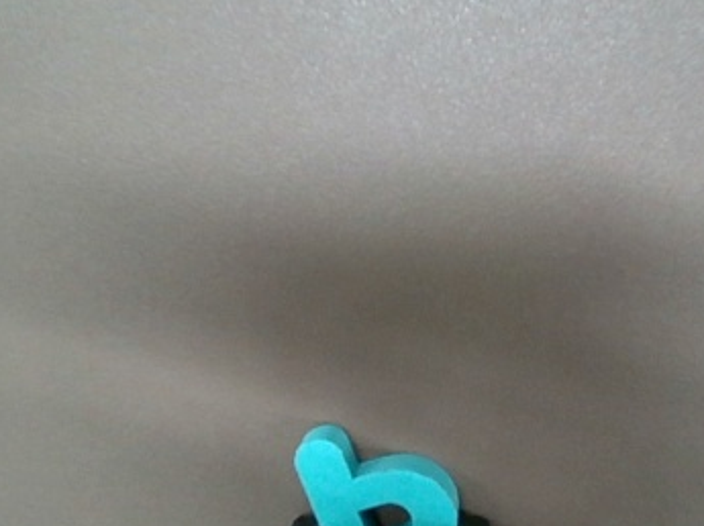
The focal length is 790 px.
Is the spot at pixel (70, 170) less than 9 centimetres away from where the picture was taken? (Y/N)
N.
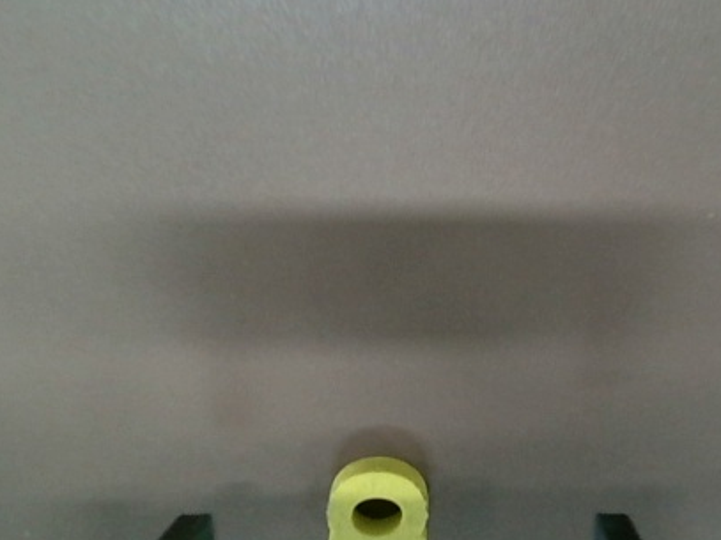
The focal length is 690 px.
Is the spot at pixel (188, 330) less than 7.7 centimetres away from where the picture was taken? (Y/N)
N.
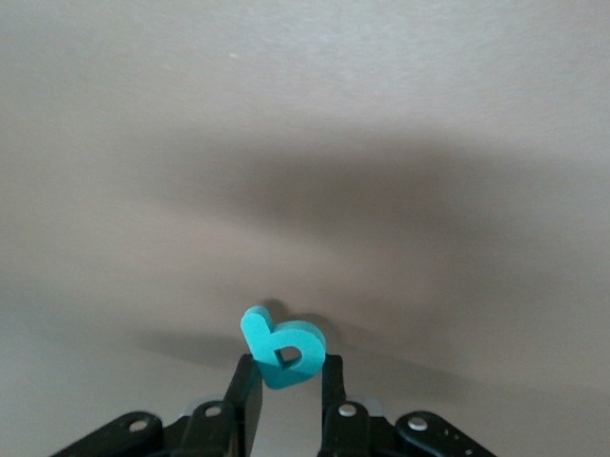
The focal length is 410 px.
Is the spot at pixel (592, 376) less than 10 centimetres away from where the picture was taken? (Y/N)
N.
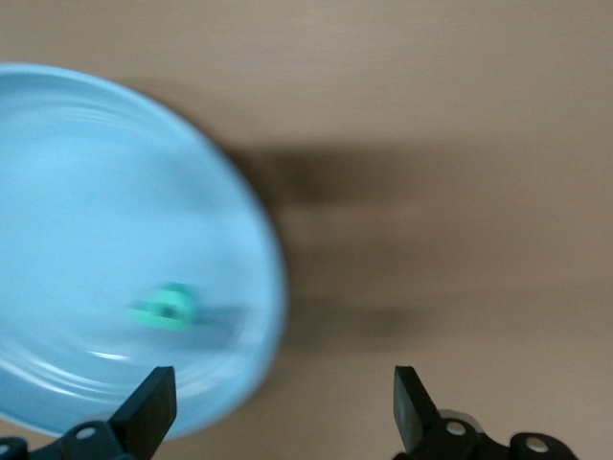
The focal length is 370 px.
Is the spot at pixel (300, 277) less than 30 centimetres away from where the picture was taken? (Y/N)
Y.
